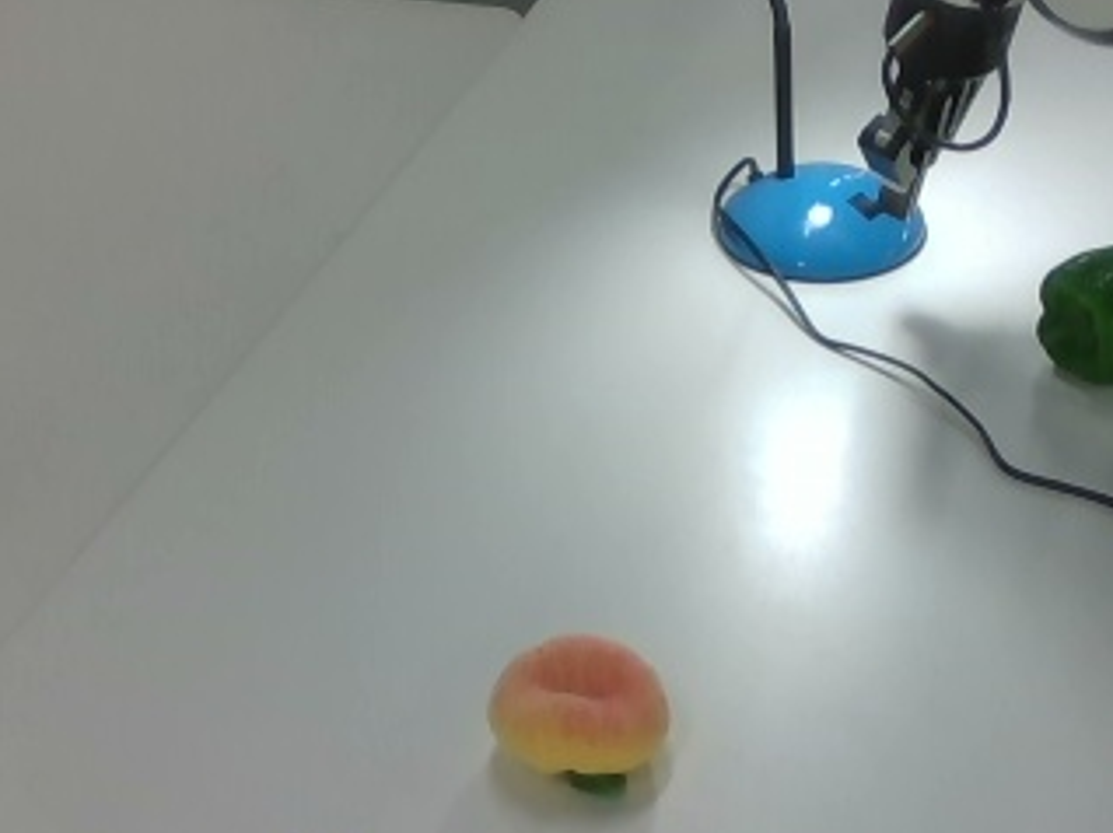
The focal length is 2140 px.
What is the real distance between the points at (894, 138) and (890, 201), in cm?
9.1
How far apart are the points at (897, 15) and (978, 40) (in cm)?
4.8
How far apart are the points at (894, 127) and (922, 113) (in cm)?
2.2
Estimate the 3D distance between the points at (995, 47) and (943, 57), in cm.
3.1
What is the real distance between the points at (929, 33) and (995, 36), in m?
0.04
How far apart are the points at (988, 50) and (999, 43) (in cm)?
0.8
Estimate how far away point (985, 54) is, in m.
1.22
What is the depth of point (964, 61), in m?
1.22
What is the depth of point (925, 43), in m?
1.22
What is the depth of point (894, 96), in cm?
124.8
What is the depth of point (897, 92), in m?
1.25
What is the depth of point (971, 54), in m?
1.22
